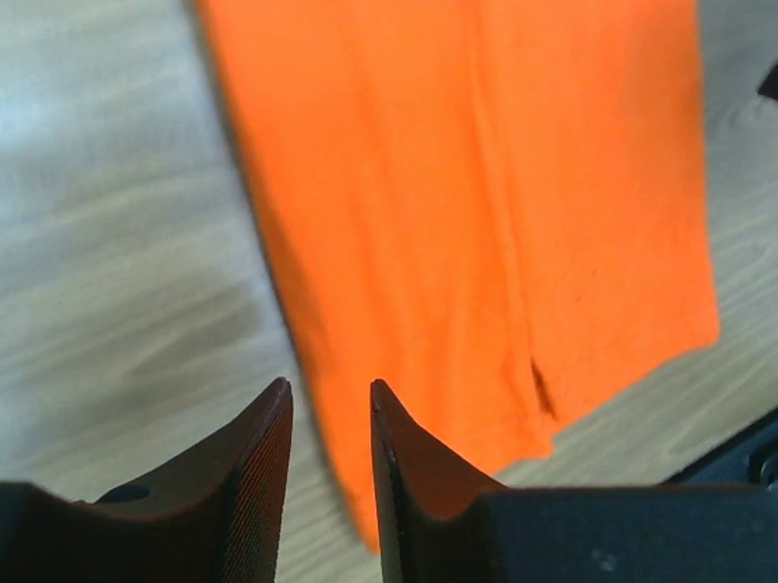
Question: what's the forward distance to the orange cloth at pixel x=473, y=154 from the fingertips along the gripper's pointing direction
Report lengths in centimetres. Digits only.
Answer: 9.9

Question: Within 2.4 centimeters, is the end effector aimed at the orange cloth? Return a boolean.
Answer: False

